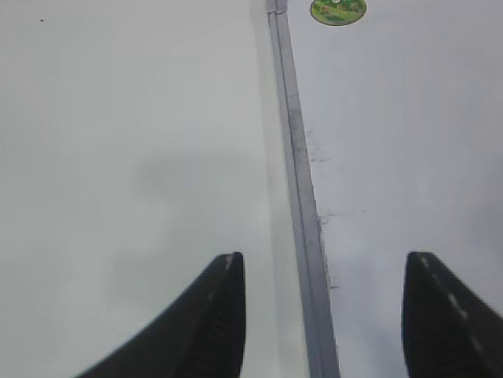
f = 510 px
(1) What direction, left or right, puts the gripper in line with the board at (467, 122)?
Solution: right
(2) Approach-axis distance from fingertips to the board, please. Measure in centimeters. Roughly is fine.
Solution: 28
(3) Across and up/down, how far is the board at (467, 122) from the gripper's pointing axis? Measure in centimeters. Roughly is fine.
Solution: right 11, down 4
